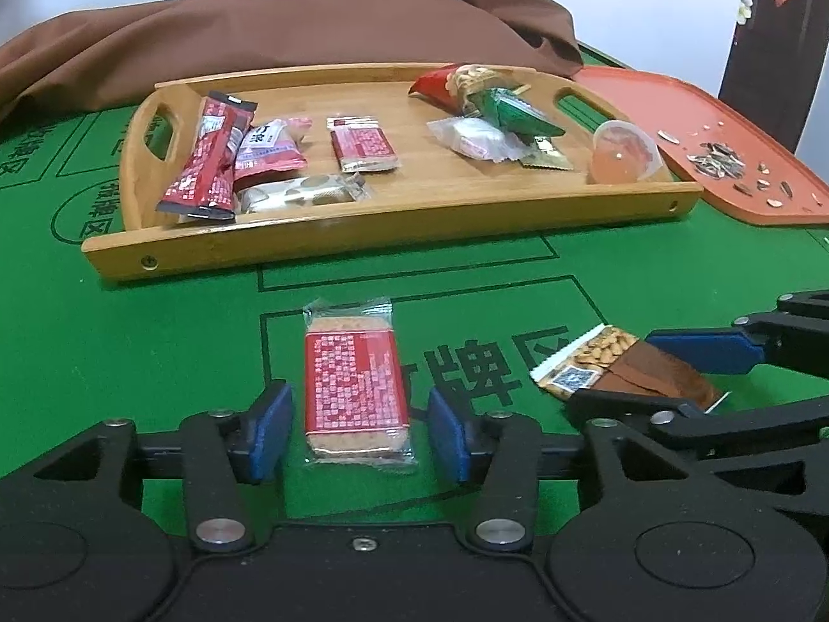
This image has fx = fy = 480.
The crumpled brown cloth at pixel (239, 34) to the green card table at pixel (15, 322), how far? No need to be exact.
roughly 341 mm
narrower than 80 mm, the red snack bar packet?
yep
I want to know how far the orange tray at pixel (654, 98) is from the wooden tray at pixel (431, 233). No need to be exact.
Roughly 464 mm.
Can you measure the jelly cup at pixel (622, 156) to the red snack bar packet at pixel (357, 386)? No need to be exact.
Looks like 230 mm.
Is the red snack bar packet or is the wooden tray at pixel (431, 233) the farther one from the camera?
The wooden tray is deeper.
